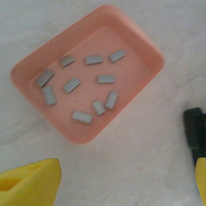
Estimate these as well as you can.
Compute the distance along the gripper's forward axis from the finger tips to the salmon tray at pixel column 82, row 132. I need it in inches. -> Around 5.3 inches
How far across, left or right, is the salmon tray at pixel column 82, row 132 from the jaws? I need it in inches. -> 2.5 inches left
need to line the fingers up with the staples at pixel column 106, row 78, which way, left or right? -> Left
